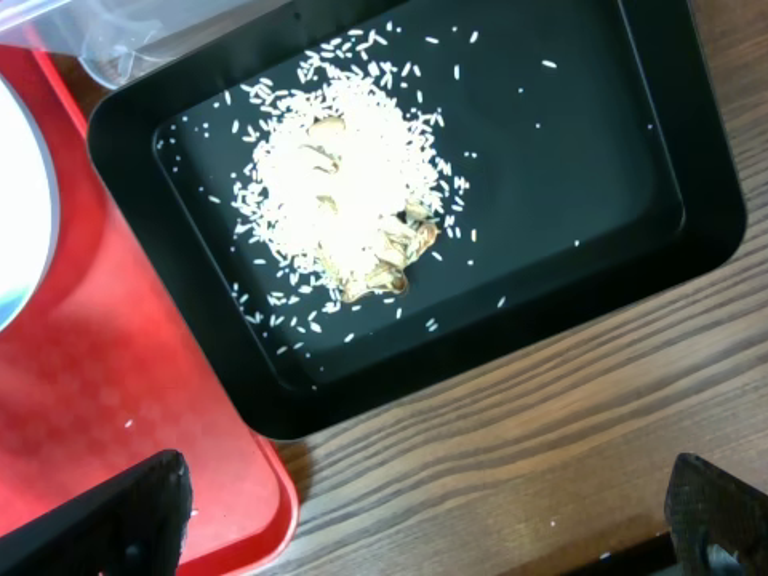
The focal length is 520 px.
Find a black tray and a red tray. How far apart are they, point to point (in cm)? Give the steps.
Black tray: pixel (604, 208), depth ≈ 27.8 cm
Red tray: pixel (88, 391), depth ≈ 30.2 cm
Gap across the image ≈ 31.1 cm
Depth gap = 30.2 − 27.8 = 2.4 cm
Distance = √(gap across the image² + depth gap²) = √(31.1² + 2.4²) = 31.2 cm
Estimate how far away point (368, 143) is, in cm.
26.5
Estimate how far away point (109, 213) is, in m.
0.277
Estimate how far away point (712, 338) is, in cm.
29.8
